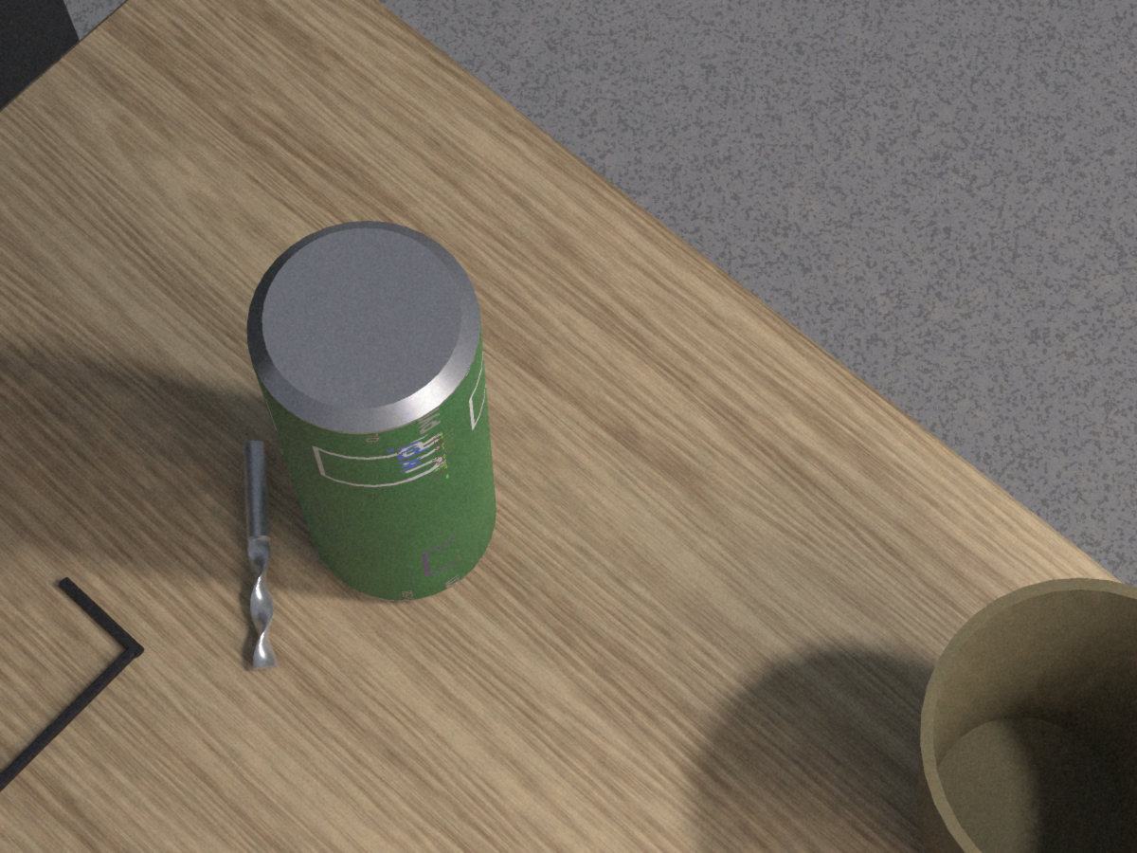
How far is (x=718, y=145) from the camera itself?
1.475 m

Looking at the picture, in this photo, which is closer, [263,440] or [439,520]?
[439,520]

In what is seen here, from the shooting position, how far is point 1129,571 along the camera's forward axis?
1355 millimetres

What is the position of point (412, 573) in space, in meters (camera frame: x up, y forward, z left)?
(-0.040, 0.548, 0.042)

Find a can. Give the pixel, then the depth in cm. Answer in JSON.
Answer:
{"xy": [379, 404], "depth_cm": 45.1}

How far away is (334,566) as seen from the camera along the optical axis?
0.561 metres

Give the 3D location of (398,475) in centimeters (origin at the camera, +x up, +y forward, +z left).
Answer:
(-1.1, 48.0, 4.0)

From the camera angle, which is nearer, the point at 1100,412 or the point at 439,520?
the point at 439,520

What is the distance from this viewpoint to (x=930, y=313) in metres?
1.425

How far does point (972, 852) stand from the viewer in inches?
18.43

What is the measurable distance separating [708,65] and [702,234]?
5.49 inches

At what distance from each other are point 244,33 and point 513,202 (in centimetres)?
10.4

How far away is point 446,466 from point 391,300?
0.049 metres

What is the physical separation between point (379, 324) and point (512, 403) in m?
0.142

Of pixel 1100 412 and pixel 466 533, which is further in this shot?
pixel 1100 412

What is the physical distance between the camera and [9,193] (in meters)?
0.622

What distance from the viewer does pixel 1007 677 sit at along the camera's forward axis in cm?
53.2

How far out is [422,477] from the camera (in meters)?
0.487
